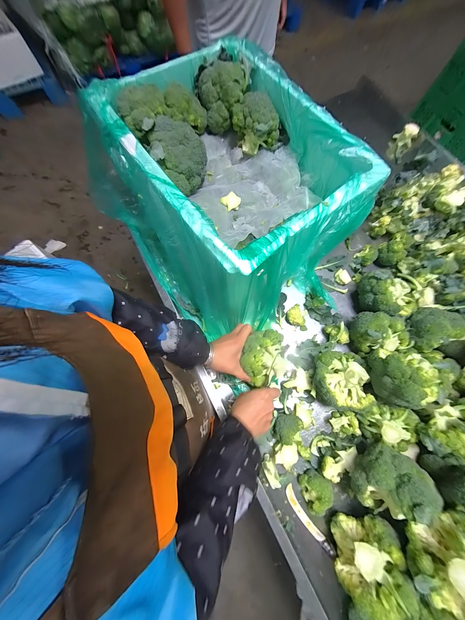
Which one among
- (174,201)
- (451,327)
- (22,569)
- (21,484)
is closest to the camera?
(22,569)

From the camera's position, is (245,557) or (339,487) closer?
(339,487)

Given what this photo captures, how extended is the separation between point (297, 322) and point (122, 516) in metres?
0.470

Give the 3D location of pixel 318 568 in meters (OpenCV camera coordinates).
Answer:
(0.179, 0.537, 0.418)

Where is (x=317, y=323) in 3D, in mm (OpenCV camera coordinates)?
(239, 37, 568)

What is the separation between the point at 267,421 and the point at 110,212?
72.2 centimetres

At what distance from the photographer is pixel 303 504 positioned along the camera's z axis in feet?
1.450

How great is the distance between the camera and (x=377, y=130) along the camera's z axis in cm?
92.4

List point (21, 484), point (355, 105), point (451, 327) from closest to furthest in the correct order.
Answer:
1. point (21, 484)
2. point (451, 327)
3. point (355, 105)

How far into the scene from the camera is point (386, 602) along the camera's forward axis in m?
0.317

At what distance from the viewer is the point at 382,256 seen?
0.593 meters

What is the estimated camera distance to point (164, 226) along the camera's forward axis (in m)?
0.466

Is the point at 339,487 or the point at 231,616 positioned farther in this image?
the point at 231,616

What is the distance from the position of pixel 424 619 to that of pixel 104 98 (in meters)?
1.151

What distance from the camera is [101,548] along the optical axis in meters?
0.147

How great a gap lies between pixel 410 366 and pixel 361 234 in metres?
0.477

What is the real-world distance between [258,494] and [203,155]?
743 mm

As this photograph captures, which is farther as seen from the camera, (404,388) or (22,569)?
(404,388)

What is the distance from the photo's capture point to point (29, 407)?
116mm

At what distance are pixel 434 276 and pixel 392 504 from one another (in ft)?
1.760

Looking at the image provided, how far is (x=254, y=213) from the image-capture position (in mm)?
525

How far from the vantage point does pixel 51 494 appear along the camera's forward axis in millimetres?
135

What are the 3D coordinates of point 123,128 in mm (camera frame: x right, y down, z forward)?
(-229, -381, 423)
